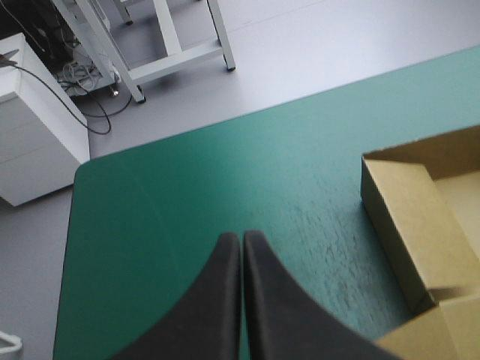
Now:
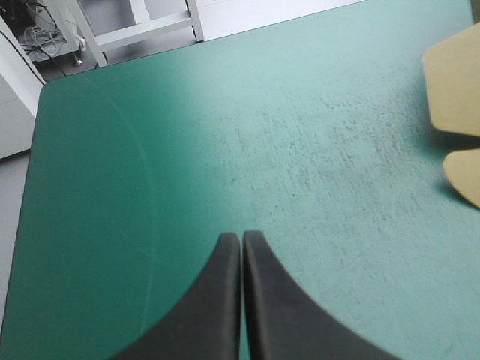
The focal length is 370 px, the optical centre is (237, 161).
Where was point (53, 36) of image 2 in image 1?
[90, 71]
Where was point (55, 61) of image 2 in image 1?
[92, 95]
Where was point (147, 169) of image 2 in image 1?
[179, 274]
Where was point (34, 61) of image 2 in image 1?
[72, 97]
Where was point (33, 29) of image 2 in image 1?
[70, 65]
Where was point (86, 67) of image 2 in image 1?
[122, 98]
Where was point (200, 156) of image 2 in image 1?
hidden
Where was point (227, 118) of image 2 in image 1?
[259, 212]
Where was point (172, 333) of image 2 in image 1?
on the gripper
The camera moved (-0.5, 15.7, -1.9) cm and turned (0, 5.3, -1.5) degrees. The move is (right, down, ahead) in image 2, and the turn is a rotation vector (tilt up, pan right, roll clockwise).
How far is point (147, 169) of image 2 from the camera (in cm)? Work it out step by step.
In image 1: (179, 274)
Lens distortion: small
Corrected for the turn = (179, 274) rotated by (0, -5.3, 1.5) degrees = (140, 274)
Parallax in y = 274 - 169 = 105 px
Pixels from centre = 274 - 161 = 113 px
Depth = (focal length * move down - pixels from centre * move ahead) / parallax = (370 * 15.7 - 113 * (-1.9)) / 105 = (5809 - (-214.7)) / 105 = 6023.7 / 105 = 57.4 cm
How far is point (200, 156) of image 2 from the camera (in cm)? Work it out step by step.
In image 1: hidden, so can't triangulate
Depth: about 58.4 cm
